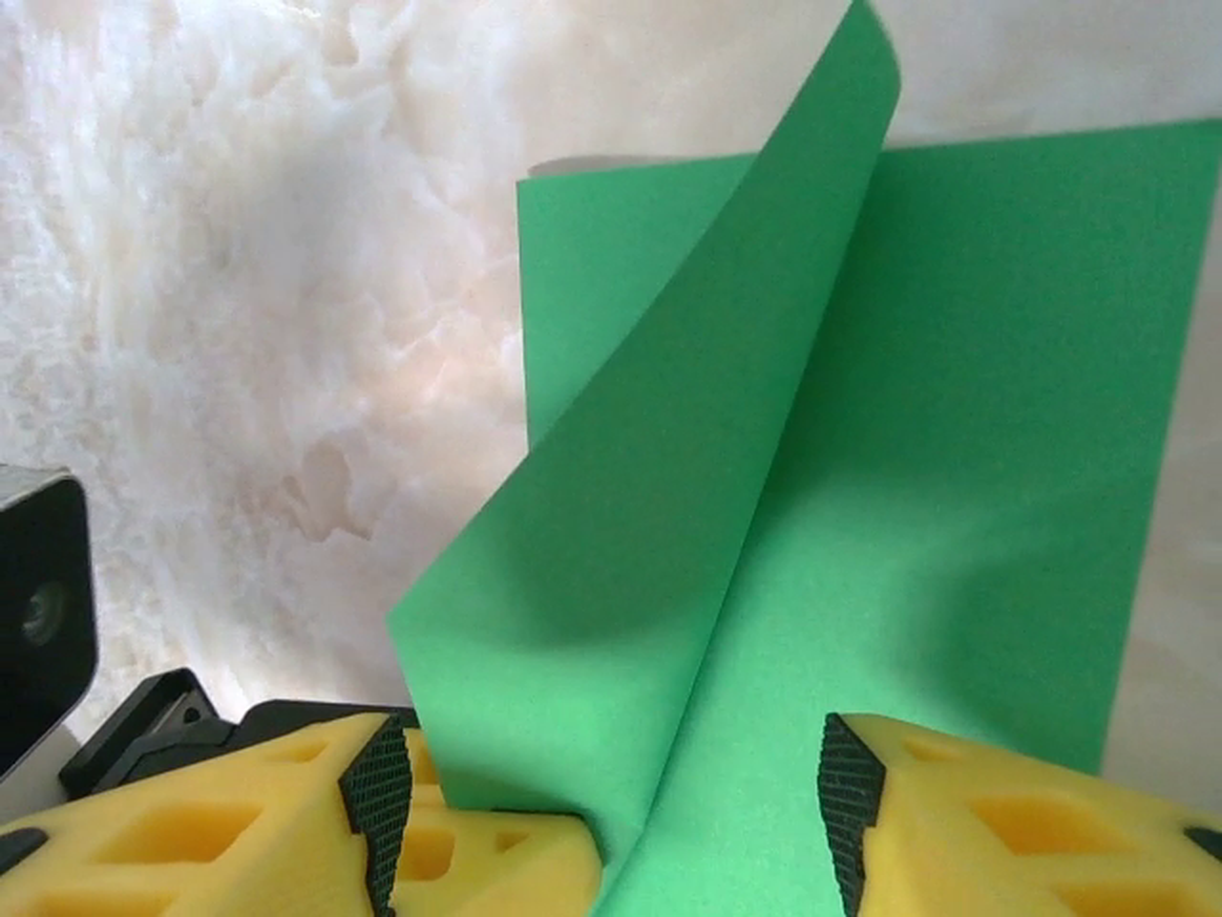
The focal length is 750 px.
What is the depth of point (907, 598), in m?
0.100
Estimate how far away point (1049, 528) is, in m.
0.087
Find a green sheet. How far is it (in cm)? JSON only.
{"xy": [944, 533], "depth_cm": 9.5}
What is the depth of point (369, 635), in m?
0.204
